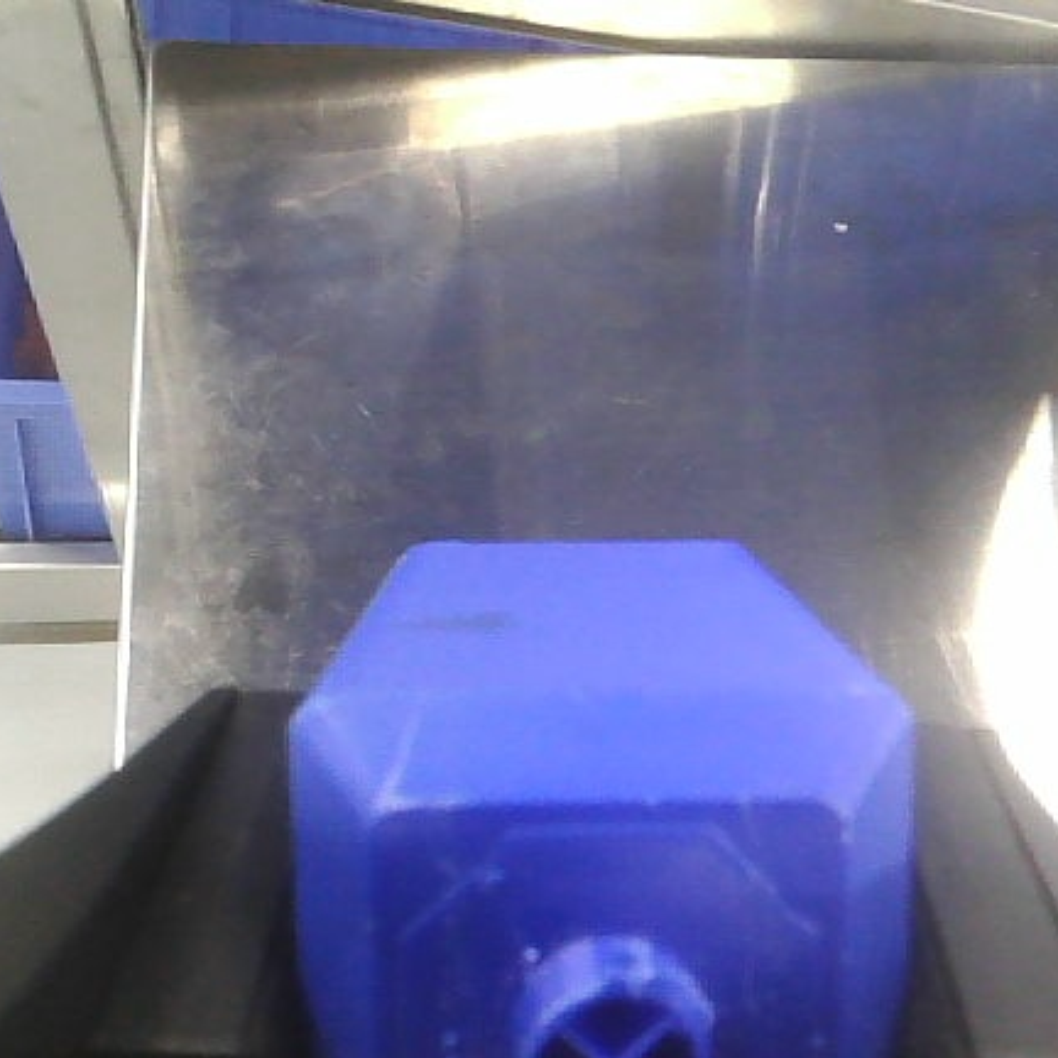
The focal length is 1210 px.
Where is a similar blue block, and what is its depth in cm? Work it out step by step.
Pixel: (606, 784)
Endpoints: (297, 858), (909, 858)
Span in pixels = 909 - 297 = 612 px
Real span ~ 4.2 cm
Distance from the camera = focal length * real span / span in pixels = 1210 * 4.2 / 612 = 8.3 cm
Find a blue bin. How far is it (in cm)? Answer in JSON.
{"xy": [6, 393], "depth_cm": 71.9}
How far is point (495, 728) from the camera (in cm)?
8.2
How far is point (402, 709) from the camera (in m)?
0.08
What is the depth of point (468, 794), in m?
0.08
